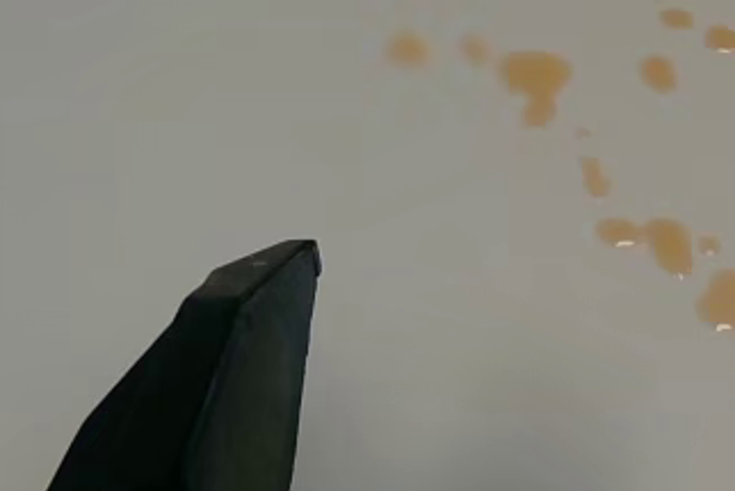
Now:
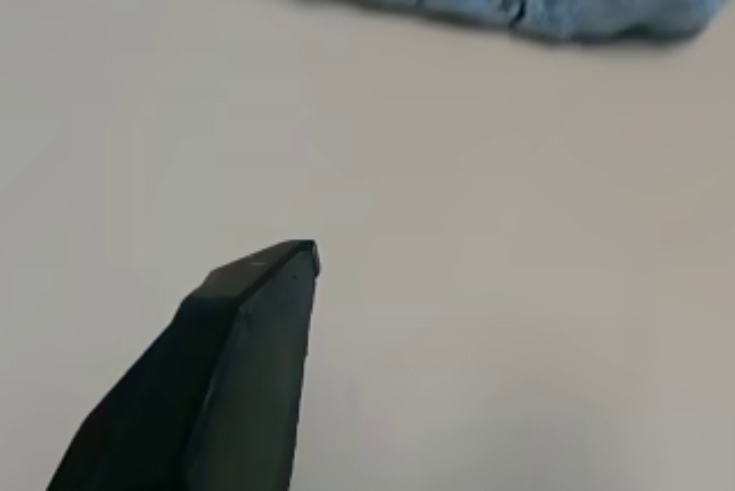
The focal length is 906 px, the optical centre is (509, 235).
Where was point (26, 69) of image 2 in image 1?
out of view
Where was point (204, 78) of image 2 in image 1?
[137, 124]
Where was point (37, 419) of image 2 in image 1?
out of view
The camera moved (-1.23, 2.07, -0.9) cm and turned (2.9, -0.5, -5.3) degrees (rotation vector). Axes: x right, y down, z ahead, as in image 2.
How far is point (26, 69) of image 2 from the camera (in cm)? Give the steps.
Match in image 1: out of view, so can't triangulate
Depth by eye ≈ 29.9 cm
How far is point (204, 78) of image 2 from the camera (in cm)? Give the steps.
Match in image 1: (137, 124)
Lens distortion: small
Corrected for the turn = (137, 124) rotated by (-2.9, 0.5, 5.3) degrees = (158, 137)
Disparity in y = 137 - 78 = 59 px
Pixels from centre = 137 - 235 = -98 px
Depth = (focal length · move down - pixels from centre · move ahead) / disparity = (906 · 2.07 - (-98) · (-0.9)) / 59 = (1875.42 - 88.2) / 59 = 1787.22 / 59 = 30.3 cm
